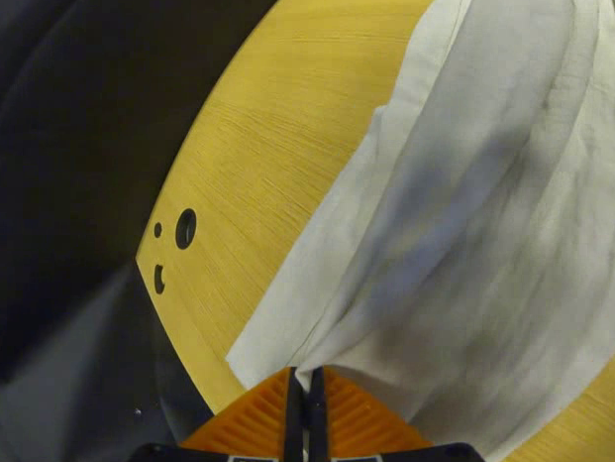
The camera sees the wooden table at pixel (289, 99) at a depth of three hundred nine millimetres.
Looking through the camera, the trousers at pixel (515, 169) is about one hundred thirty-two millimetres away.
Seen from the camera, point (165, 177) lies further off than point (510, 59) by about three hundred sixty millimetres.
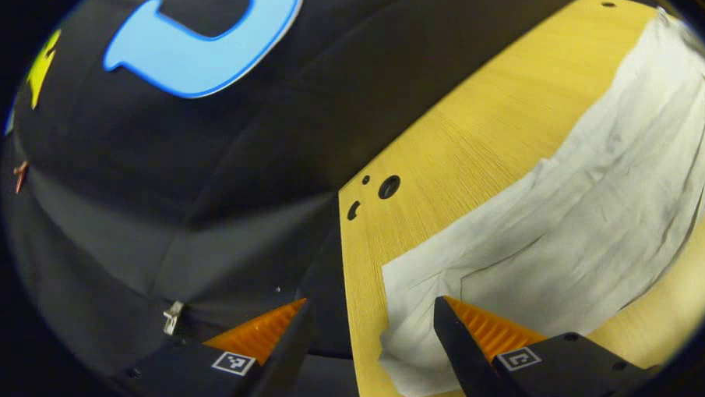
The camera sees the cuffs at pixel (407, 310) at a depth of two hundred seventy millimetres.
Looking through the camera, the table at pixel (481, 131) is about three hundred sixty millimetres away.
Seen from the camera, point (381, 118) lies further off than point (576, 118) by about three hundred one millimetres.
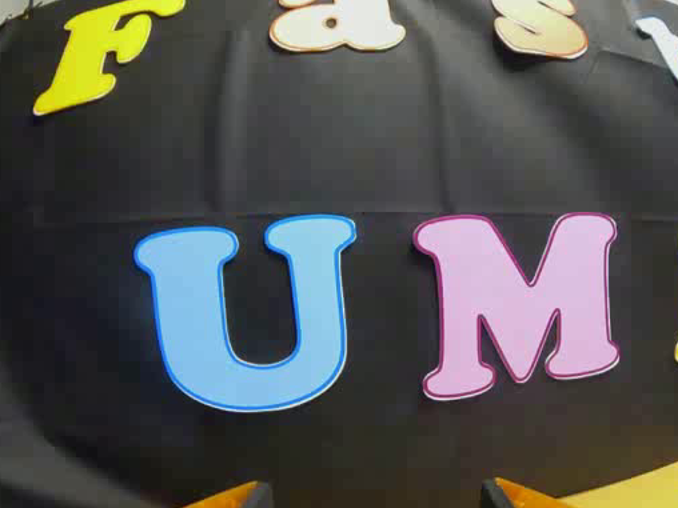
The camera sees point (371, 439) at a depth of six hundred forty-six millimetres.
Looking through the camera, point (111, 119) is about six hundred seventy-four millimetres away.
